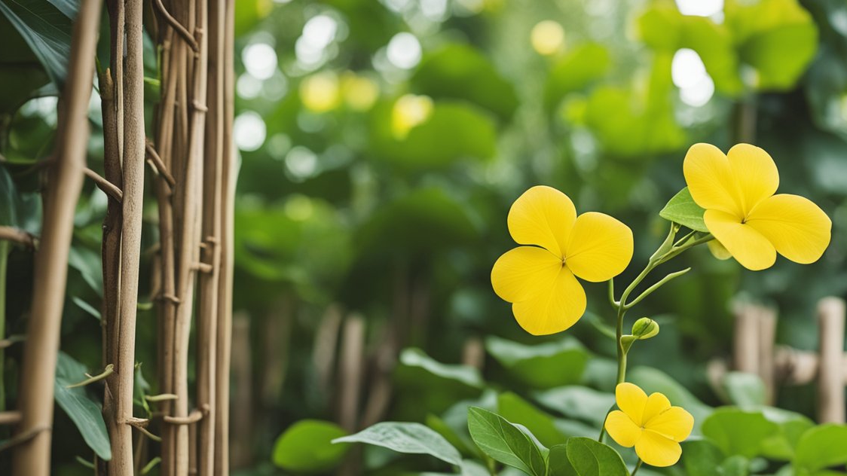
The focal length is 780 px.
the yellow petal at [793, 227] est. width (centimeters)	2.9
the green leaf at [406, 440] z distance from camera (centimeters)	32.8
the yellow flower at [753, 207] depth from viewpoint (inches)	11.0
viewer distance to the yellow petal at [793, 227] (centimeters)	27.8
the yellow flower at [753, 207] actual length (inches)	2.3
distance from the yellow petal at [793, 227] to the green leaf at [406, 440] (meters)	0.172
